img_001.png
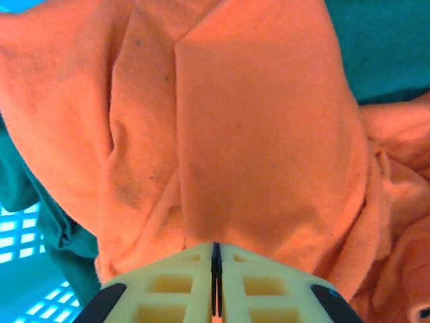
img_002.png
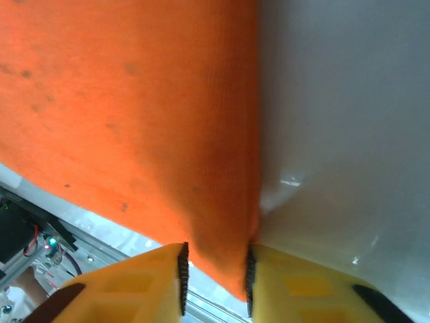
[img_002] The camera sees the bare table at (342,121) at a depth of 60 mm.
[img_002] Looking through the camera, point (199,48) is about 70 mm away.
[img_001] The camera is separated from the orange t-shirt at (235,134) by 114 mm.
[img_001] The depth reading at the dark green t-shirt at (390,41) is 129 mm.
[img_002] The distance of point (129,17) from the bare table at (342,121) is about 65 mm.
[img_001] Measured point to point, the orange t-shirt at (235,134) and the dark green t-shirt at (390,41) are 92 mm apart.
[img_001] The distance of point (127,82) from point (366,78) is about 115 mm.
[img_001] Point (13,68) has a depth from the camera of 115 mm.
